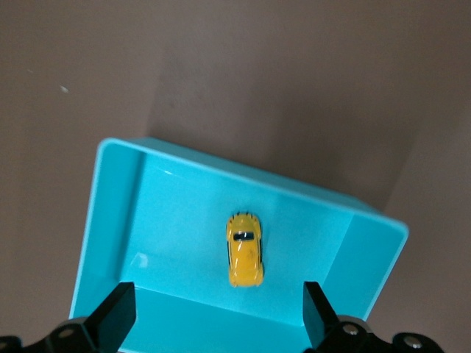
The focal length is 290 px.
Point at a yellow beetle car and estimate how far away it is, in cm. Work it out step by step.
Location: (243, 229)
Edges: (243, 213), (247, 286)
Apparent size = √((247 − 243)² + (286 − 213)²) = 73 px
Physical size ≈ 9.5 cm
Distance = focal length × physical size ÷ apparent size = 290 × 9.5 ÷ 73 = 37.7 cm
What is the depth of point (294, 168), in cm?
36.7
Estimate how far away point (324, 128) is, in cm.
35.4
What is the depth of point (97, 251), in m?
0.32
